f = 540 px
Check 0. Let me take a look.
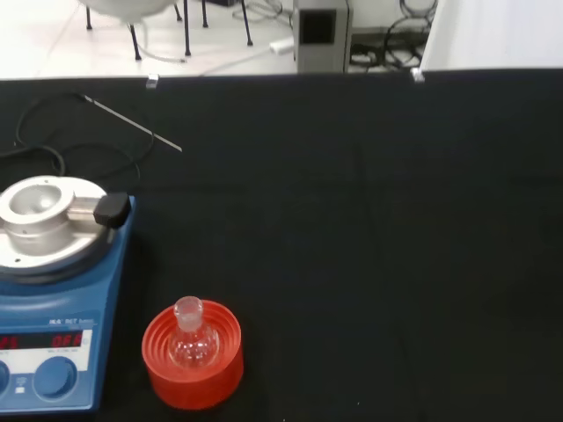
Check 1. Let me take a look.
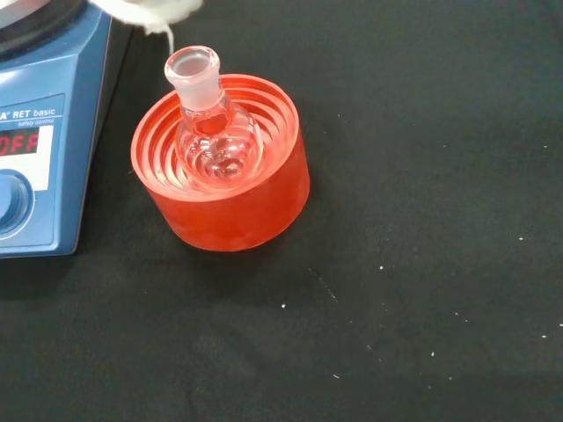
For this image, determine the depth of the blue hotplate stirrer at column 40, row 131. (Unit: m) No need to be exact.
0.31 metres

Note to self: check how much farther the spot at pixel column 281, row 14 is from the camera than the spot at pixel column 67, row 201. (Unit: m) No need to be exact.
0.11 metres

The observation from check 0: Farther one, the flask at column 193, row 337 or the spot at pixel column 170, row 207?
the spot at pixel column 170, row 207

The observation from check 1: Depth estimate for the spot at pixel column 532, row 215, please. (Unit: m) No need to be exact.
0.29 metres

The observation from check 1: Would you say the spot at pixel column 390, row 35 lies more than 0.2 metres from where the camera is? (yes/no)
yes

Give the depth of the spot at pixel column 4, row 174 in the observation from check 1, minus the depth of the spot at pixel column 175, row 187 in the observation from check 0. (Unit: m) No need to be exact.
-0.45 metres

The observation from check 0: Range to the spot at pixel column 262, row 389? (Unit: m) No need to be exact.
0.53 metres

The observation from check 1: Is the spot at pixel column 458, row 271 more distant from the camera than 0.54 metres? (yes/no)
no

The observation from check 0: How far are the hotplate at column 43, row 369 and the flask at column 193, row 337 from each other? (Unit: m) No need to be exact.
0.14 metres

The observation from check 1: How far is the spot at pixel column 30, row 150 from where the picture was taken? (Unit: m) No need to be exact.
0.31 metres

